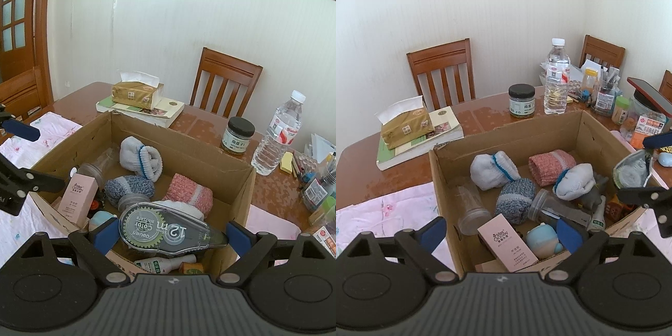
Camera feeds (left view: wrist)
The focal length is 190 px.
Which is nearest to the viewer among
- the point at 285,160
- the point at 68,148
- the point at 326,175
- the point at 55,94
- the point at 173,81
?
the point at 68,148

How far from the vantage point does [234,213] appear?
28.2 cm

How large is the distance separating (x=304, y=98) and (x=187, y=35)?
3.362 feet

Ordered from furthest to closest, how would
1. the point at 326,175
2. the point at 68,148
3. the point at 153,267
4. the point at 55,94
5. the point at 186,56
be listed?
the point at 55,94 → the point at 186,56 → the point at 326,175 → the point at 68,148 → the point at 153,267

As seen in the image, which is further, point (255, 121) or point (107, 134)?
point (255, 121)

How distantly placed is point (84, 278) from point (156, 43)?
1.420m

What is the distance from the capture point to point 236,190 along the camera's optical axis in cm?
32.9

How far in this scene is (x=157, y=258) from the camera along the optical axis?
252 millimetres

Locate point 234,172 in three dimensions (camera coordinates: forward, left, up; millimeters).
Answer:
(311, -111, -7)

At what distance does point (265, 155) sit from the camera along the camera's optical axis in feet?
1.345

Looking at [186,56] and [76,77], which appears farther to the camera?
[76,77]

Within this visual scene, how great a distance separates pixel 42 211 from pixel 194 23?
1262 mm

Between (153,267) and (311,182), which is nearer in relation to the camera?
(153,267)

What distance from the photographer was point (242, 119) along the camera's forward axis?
466 millimetres

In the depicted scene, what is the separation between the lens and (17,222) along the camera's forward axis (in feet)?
0.865

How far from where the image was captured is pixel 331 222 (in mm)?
214

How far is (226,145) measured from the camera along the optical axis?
47.9cm

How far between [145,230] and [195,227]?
0.034 metres

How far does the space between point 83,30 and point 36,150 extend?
1508 millimetres

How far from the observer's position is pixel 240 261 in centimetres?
6.4

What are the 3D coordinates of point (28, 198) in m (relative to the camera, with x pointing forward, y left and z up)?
(0.301, 0.273, -0.057)

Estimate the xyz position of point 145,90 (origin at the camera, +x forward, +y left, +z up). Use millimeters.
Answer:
(503, 64, 215)

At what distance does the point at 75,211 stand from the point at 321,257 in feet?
0.900
